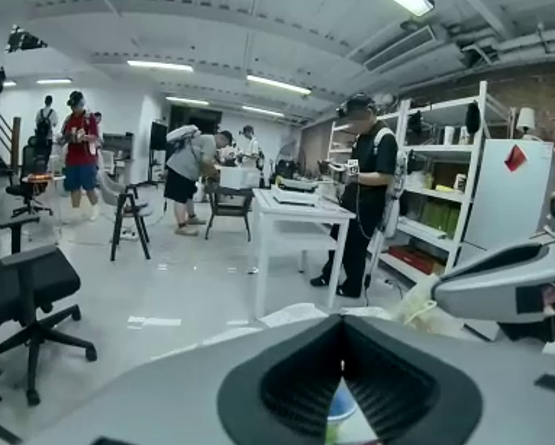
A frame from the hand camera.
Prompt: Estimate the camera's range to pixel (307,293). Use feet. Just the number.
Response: 6.0

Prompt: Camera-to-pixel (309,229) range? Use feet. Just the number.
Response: 5.3

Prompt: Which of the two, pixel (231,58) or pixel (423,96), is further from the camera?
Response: pixel (231,58)

